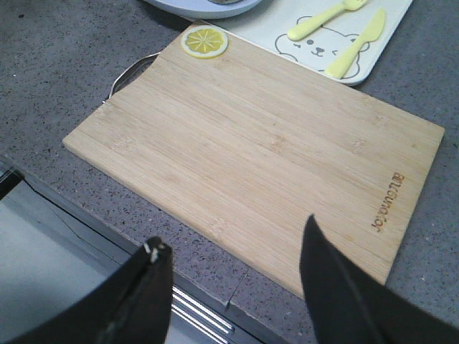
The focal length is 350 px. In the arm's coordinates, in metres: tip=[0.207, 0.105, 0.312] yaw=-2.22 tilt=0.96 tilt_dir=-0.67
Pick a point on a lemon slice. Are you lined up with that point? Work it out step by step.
Lemon slice: pixel (203, 41)
Where the gripper would land, going straight down: (231, 342)
Offset right in the picture ~ -0.029 m
Offset up in the picture ~ 0.339 m
Picture right, in the arm's axes = (cos(yaw), sin(yaw)) = (cos(-2.22), sin(-2.22)) = (-0.605, -0.797)
Picture up, in the arm's axes = (-sin(yaw), cos(yaw)) = (0.797, -0.605)
Move = offset right * picture right + offset up * picture up = -0.029 * (-0.605, -0.797) + 0.339 * (0.797, -0.605) = (0.288, -0.182) m
Target = tip + move = (0.207, 0.105) + (0.288, -0.182) = (0.495, -0.077) m
Distance to move = sqrt(0.288**2 + (-0.182)**2) = 0.341 m
Lined up (within 0.02 m)? 0.341 >= 0.02, so no
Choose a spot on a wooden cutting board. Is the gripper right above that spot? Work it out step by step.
Wooden cutting board: pixel (242, 142)
Where the gripper would land, going straight down: (231, 342)
Offset right in the picture ~ 0.016 m
Offset up in the picture ~ 0.187 m
Picture right, in the arm's axes = (cos(yaw), sin(yaw)) = (cos(-2.22), sin(-2.22)) = (-0.605, -0.797)
Picture up, in the arm's axes = (-sin(yaw), cos(yaw)) = (0.797, -0.605)
Move = offset right * picture right + offset up * picture up = 0.016 * (-0.605, -0.797) + 0.187 * (0.797, -0.605) = (0.139, -0.126) m
Target = tip + move = (0.207, 0.105) + (0.139, -0.126) = (0.346, -0.021) m
Distance to move = sqrt(0.139**2 + (-0.126)**2) = 0.188 m
Lined up (within 0.02 m)? 0.188 >= 0.02, so no
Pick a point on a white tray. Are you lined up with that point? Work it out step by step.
White tray: pixel (263, 25)
Where the gripper would land, going straight down: (231, 342)
Offset right in the picture ~ 0.053 m
Offset up in the picture ~ 0.397 m
Picture right, in the arm's axes = (cos(yaw), sin(yaw)) = (cos(-2.22), sin(-2.22)) = (-0.605, -0.797)
Picture up, in the arm's axes = (-sin(yaw), cos(yaw)) = (0.797, -0.605)
Move = offset right * picture right + offset up * picture up = 0.053 * (-0.605, -0.797) + 0.397 * (0.797, -0.605) = (0.284, -0.282) m
Target = tip + move = (0.207, 0.105) + (0.284, -0.282) = (0.491, -0.177) m
Distance to move = sqrt(0.284**2 + (-0.282)**2) = 0.400 m
Lined up (within 0.02 m)? 0.400 >= 0.02, so no
